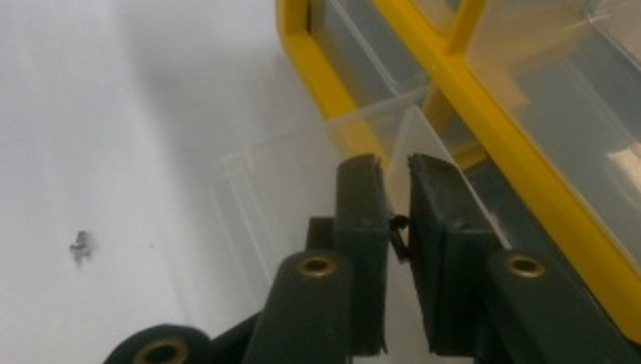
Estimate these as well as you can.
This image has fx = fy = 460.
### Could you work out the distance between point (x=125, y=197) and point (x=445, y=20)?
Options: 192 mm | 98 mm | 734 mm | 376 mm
192 mm

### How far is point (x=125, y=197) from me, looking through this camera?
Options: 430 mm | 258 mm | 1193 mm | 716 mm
258 mm

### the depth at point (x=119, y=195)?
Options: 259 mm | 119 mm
259 mm

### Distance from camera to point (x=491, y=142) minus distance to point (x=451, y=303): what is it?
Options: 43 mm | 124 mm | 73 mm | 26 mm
73 mm

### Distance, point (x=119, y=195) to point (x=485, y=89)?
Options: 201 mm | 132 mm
201 mm

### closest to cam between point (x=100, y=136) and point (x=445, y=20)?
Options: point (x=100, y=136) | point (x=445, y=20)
point (x=445, y=20)

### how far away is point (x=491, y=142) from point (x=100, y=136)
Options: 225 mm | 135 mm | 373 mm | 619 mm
225 mm

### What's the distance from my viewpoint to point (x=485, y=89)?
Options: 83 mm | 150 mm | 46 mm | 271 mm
150 mm

